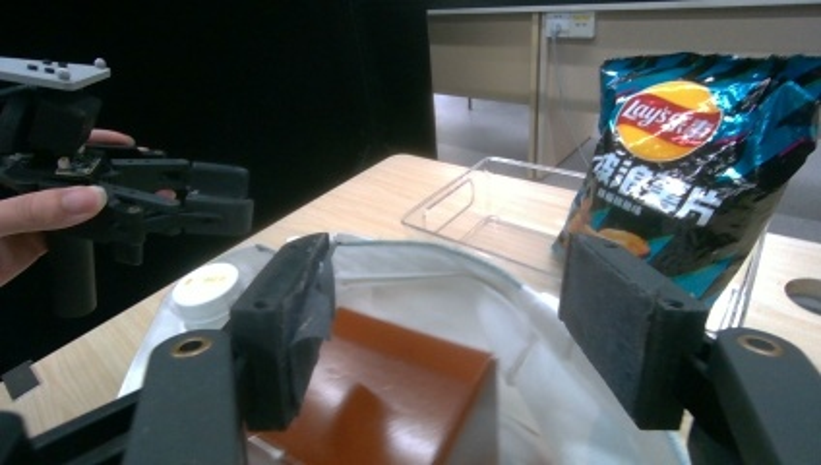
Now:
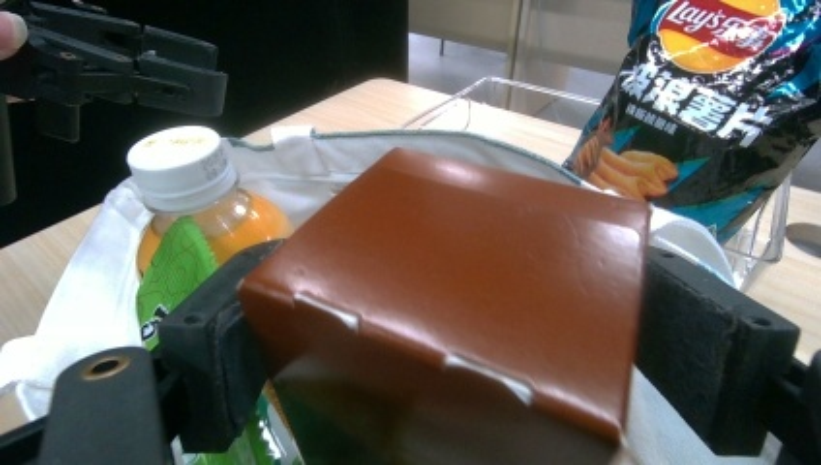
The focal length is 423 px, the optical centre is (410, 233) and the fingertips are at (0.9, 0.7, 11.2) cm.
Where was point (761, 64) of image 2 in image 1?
[707, 153]
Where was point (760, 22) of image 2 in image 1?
[700, 116]
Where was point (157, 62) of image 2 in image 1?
[199, 201]
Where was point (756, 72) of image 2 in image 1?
[703, 160]
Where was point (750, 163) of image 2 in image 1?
[710, 239]
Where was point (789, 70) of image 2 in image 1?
[731, 157]
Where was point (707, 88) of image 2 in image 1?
[663, 174]
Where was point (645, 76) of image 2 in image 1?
[609, 165]
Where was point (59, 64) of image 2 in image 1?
[127, 217]
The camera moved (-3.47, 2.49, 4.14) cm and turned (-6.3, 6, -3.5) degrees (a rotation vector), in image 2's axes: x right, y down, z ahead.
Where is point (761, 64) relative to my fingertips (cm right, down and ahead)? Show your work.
In image 1: (707, 153)
Lens distortion: small
Corrected for the turn = (707, 153) rotated by (6.3, -6, 3.5) degrees = (657, 127)
Parallax in x = 657 - 761 = -104 px
Pixels from centre = 657 - 410 = 247 px
Depth = (focal length * move right - pixels from centre * move ahead) / parallax = (423 * (-3.47) - 247 * 4.14) / (-104) = (-1467.81 - 1022.58) / (-104) = -2490.39 / (-104) = 23.9 cm
Right of the camera ≈ 20.1 cm
Down from the camera ≈ -9.6 cm
Offset = (right, down, depth) - fingertips = (20.1, -9.6, 23.9) - (0.9, 0.7, 11.2) = (19.2, -10.3, 12.7) cm
Would closing now pinch that exact spot? no
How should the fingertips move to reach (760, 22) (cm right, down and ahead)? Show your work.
In image 1: (700, 116)
Lens distortion: small
Corrected for the turn = (700, 116) rotated by (6.3, -6, 3.5) degrees = (655, 90)
Parallax in x = 655 - 760 = -105 px
Pixels from centre = 655 - 410 = 245 px
Depth = (focal length * move right - pixels from centre * move ahead) / parallax = (423 * (-3.47) - 245 * 4.14) / (-105) = (-1467.81 - 1014.3) / (-105) = -2482.11 / (-105) = 23.6 cm
Right of the camera ≈ 19.7 cm
Down from the camera ≈ -11.9 cm
Offset = (right, down, depth) - fingertips = (19.7, -11.9, 23.6) - (0.9, 0.7, 11.2) = (18.8, -12.6, 12.4) cm
Would closing now pinch that exact spot? no
